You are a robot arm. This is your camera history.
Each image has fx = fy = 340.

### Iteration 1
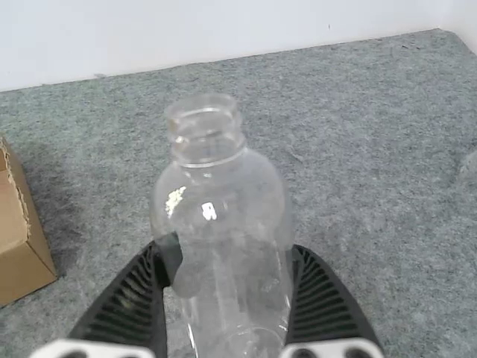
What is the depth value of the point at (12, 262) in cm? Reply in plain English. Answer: Depth: 21.7 cm.
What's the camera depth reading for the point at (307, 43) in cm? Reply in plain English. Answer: Depth: 51.6 cm.
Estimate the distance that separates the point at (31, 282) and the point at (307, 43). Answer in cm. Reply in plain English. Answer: Best guess: 46.6 cm.
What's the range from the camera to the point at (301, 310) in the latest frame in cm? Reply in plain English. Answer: Looks like 9.1 cm.
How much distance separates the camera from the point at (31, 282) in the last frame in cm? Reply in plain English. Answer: Estimated at 24.0 cm.

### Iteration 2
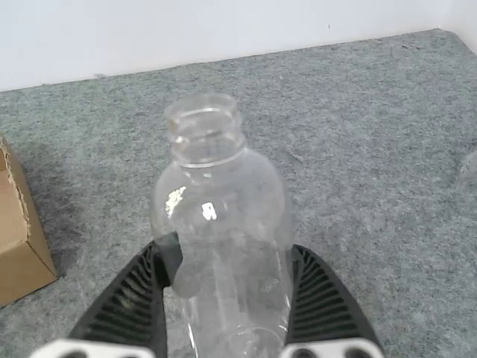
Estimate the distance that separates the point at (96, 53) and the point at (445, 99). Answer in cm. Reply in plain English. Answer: Somewhere around 45.0 cm.
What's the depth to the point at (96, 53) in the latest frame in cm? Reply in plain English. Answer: It's about 44.0 cm away.
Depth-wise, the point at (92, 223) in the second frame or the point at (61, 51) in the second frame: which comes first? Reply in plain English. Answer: the point at (92, 223) in the second frame
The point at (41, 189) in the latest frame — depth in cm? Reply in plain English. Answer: Maybe 32.0 cm.
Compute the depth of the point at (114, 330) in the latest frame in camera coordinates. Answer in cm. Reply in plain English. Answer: Approximately 8.3 cm.
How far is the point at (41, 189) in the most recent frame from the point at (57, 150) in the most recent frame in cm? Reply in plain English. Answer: Straight line: 5.5 cm.
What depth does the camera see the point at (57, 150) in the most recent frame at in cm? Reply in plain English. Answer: It's roughly 35.8 cm from the lens.
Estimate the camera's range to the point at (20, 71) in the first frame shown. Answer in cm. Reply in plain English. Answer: The camera is 42.8 cm from the point at (20, 71) in the first frame shown.
